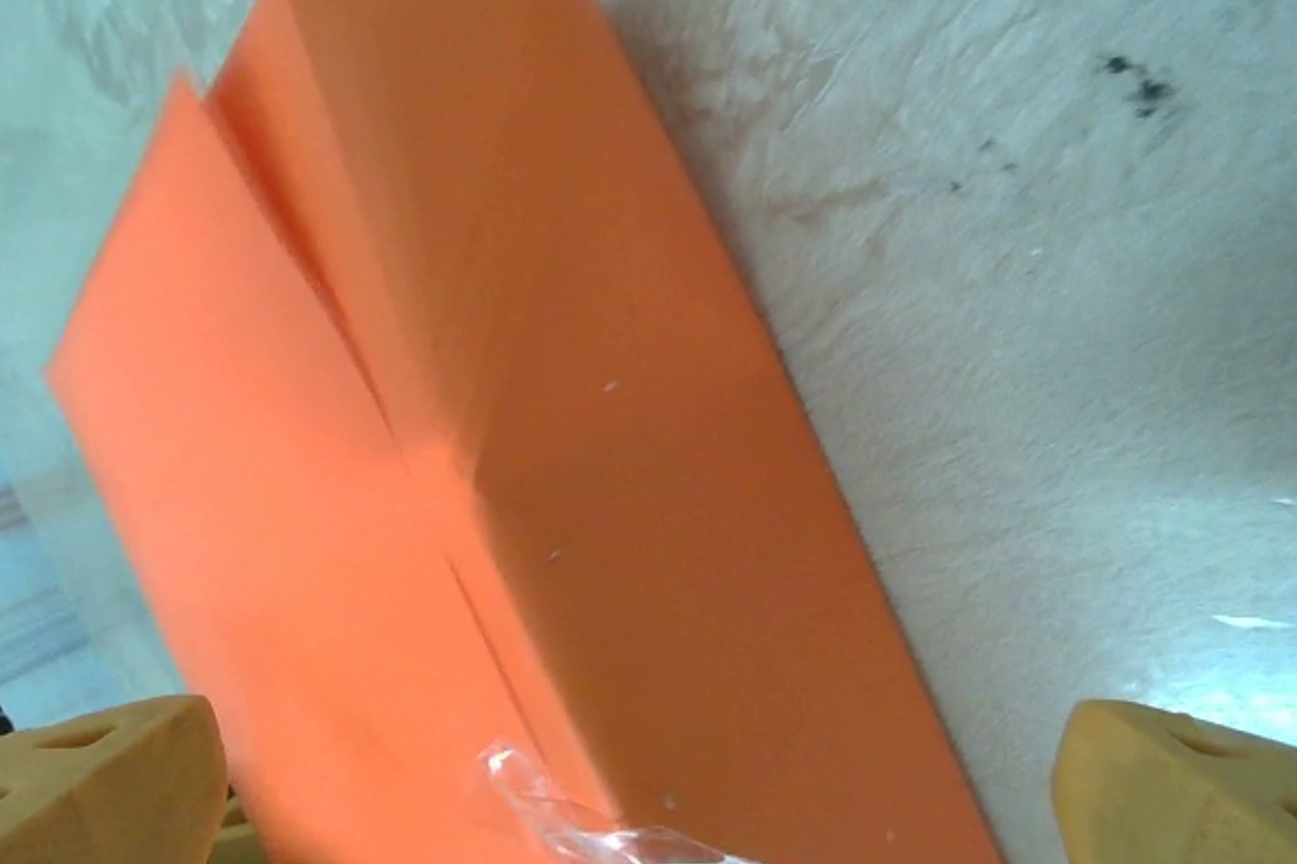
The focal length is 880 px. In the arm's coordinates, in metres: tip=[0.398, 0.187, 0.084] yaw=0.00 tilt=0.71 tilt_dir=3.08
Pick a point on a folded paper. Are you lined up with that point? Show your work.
Folded paper: at (594, 540)
Going straight down, the gripper lands at: (925, 492)
Error right in the image ≈ -0.023 m
Error up in the image ≈ 0.006 m, ignoring height (the point only appears below the landing spot because of the viewpoint)
Image right, in the arm's axes = (cos(yaw), sin(yaw)) = (cos(0.00), sin(0.00)) = (1.000, 0.000)
Image up, in the arm's axes = (-sin(yaw), cos(yaw)) = (0.000, 1.000)
Move = error right × image right + error up × image up = -0.023 × (1.000, 0.000) + 0.006 × (0.000, 1.000) = (-0.023, 0.006) m
Goal = tip + move = (0.398, 0.187) + (-0.023, 0.006) = (0.375, 0.193) m
Length of the move = √((-0.023)² + 0.006²) = 0.024 m
Lined up (within 0.02 m)? 0.024 ≥ 0.02, so no
